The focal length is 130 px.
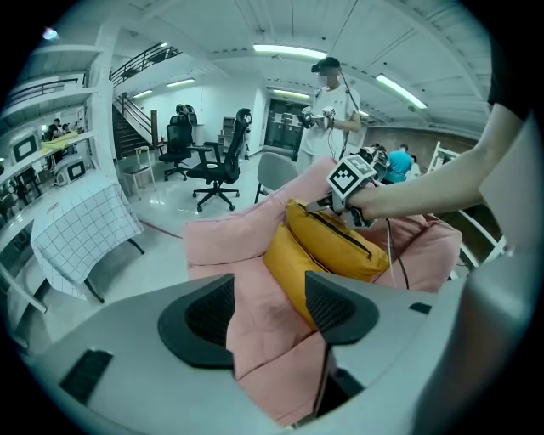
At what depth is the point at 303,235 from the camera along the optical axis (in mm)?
372

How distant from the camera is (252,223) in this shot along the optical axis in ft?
1.552

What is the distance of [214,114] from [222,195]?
3.676 meters

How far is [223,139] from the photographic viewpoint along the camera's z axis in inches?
142.27

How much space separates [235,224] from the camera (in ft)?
1.472

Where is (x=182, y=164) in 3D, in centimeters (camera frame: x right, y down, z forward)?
(-169.9, -93.6, 214.4)

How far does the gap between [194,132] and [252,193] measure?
3.536 m

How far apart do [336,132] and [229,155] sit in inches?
40.25

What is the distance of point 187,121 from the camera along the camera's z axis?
1898mm

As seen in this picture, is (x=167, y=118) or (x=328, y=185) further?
(x=167, y=118)

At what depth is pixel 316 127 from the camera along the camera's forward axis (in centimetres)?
91.6

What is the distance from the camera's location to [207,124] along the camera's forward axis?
3506 millimetres

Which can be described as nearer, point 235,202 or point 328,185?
point 328,185

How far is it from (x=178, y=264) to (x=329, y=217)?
1085mm

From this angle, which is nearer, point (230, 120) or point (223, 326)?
point (223, 326)

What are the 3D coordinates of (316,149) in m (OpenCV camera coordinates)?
(0.395, -0.521, 0.974)

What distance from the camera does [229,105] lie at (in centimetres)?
323.9

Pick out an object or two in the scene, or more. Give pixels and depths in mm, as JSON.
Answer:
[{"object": "person", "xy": [338, 110], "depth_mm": 807}]
